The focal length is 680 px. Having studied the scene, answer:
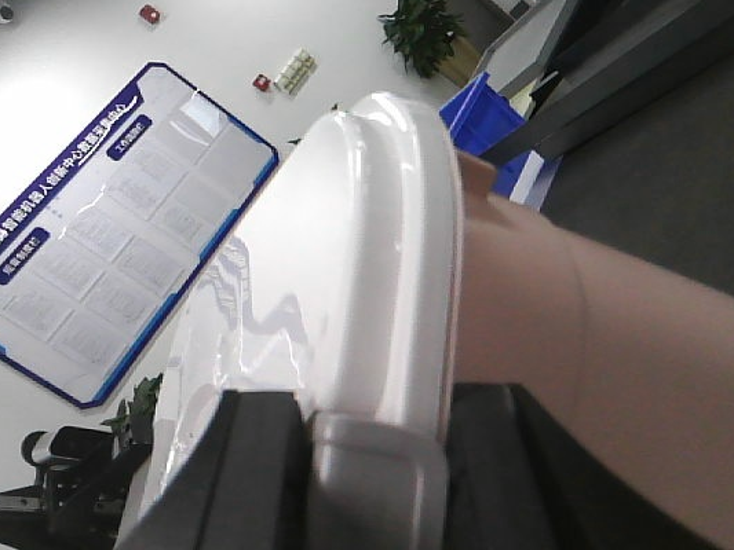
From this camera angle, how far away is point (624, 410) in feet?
0.518

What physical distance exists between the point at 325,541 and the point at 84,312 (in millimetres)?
2928

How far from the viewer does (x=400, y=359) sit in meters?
0.101

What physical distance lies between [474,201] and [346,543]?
0.099m

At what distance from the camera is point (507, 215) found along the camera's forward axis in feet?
0.572

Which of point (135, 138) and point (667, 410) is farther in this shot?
point (135, 138)

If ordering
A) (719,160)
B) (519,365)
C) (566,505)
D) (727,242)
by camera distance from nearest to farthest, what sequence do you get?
(566,505) → (519,365) → (727,242) → (719,160)

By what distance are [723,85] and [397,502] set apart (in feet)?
2.563

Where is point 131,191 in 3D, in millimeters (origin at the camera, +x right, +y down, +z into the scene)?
(-1023, -363, 2953)

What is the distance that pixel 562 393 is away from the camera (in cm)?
15.2

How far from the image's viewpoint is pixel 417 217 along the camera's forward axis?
0.379 feet

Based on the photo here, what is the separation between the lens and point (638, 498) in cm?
8.1

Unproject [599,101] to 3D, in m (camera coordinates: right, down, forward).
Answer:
(0.300, -0.225, 0.877)

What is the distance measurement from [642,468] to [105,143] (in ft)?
10.208

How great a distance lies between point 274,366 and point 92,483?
0.340 m

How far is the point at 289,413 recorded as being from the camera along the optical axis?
0.096 m

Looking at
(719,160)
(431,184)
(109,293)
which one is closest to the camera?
(431,184)

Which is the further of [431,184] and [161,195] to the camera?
[161,195]

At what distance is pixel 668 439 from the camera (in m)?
0.161

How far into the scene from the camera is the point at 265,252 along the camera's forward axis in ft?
0.573

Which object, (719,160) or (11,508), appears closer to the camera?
(11,508)

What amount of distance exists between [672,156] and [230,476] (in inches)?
29.57

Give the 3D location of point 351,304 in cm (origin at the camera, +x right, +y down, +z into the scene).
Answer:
(-0.2, 0.5, 10.8)
